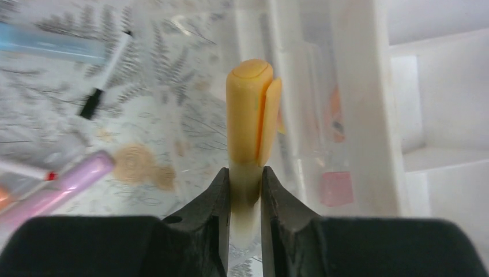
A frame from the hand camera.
How deep is the purple highlighter relative to the fingertips, in the gripper's pointing direction?
=> Estimated 0.030 m.
How far across, left or right, is the purple highlighter from the jaws?
=> 0.202 m to the left to line up with the purple highlighter.
